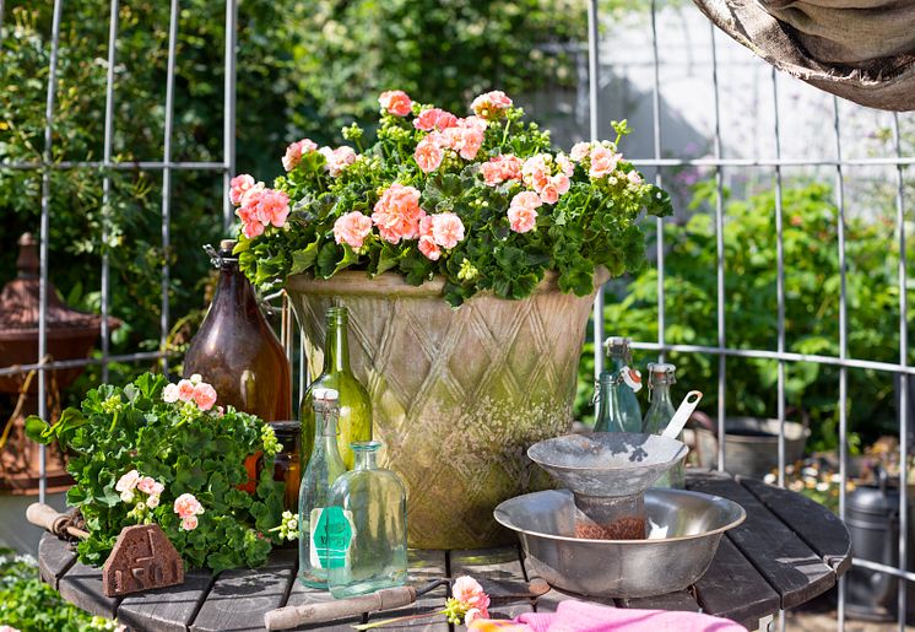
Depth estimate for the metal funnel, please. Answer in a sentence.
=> The distance between the camera and the metal funnel comes out to 2.1 m.
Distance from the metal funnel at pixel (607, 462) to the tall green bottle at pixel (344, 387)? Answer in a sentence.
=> From the tall green bottle at pixel (344, 387) to the metal funnel at pixel (607, 462) it is 0.4 m.
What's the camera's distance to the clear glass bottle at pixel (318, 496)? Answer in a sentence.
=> The distance between the lens and the clear glass bottle at pixel (318, 496) is 2.1 m.
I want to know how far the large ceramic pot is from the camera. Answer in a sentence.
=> From where the picture was taken, the large ceramic pot is about 2.2 m away.
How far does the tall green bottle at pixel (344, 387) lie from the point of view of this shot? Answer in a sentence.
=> In camera coordinates, the tall green bottle at pixel (344, 387) has a depth of 2.2 m.
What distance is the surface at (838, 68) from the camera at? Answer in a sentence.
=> The distance between the camera and the surface at (838, 68) comes out to 2.1 m.
